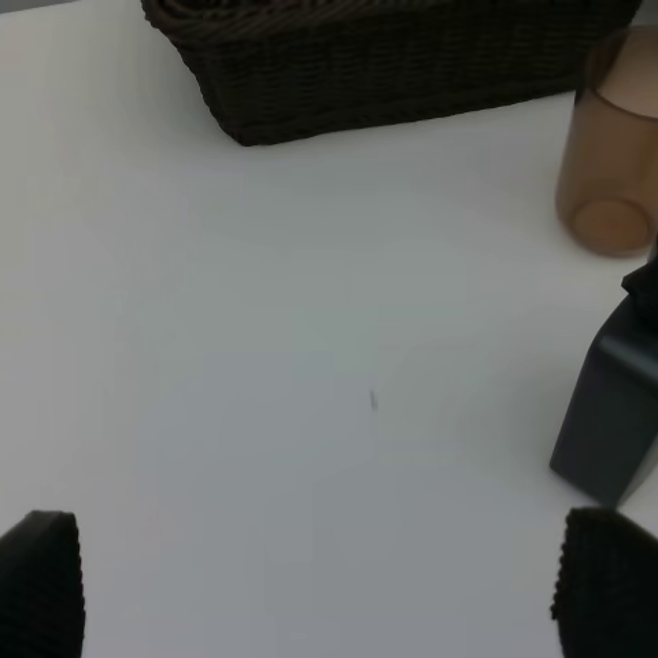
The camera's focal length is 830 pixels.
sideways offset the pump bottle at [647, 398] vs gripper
right 11.5cm
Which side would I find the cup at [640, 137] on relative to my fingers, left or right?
right
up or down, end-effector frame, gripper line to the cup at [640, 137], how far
up 1.2cm
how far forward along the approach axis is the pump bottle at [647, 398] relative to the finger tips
14.9cm
